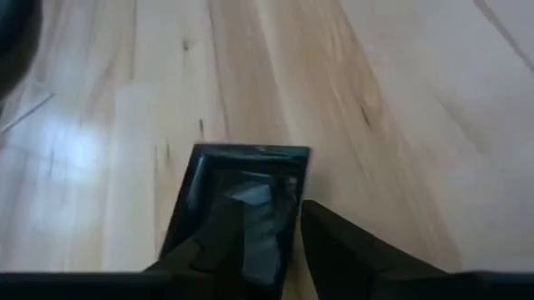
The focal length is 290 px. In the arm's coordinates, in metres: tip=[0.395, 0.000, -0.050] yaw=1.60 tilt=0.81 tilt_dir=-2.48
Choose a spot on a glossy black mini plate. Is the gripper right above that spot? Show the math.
Glossy black mini plate: pixel (250, 174)
Going straight down, the gripper lands at: (279, 217)
Gap right in the image ≈ -0.013 m
Gap up in the image ≈ 0.018 m
Image right, in the arm's axes = (cos(yaw), sin(yaw)) = (cos(1.60), sin(1.60)) = (-0.029, 1.000)
Image up, in the arm's axes = (-sin(yaw), cos(yaw)) = (-1.000, -0.029)
Move = gap right × image right + gap up × image up = -0.013 × (-0.029, 1.000) + 0.018 × (-1.000, -0.029) = (-0.018, -0.014) m
Target = tip + move = (0.395, 0.000) + (-0.018, -0.014) = (0.377, -0.014) m
Length of the move = √((-0.018)² + (-0.014)²) = 0.023 m
Lined up (within 0.02 m)? 0.023 ≥ 0.02, so no
